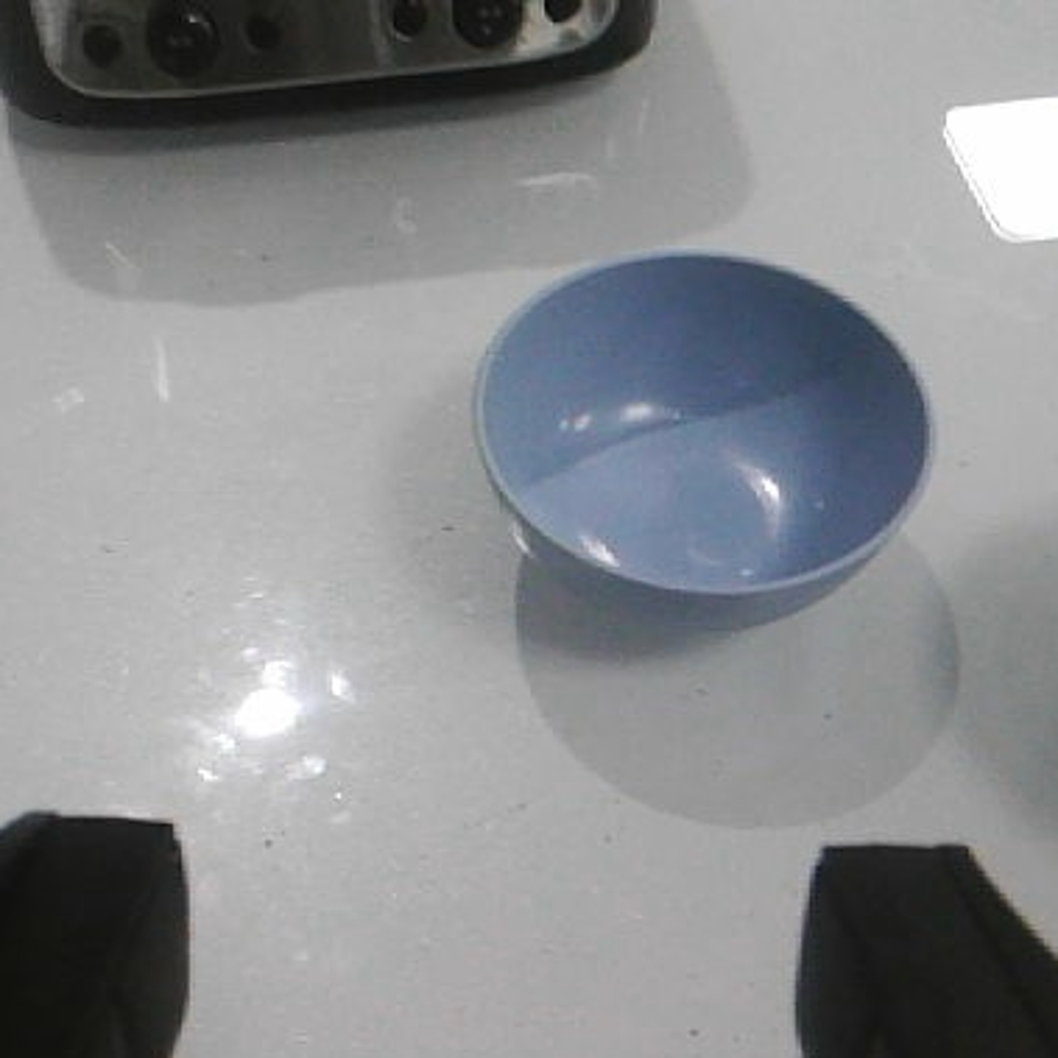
how wide would u say the blue bowl at (704,434) is
A: 7.6 centimeters
B: 13.3 centimeters
C: 4.4 centimeters
B
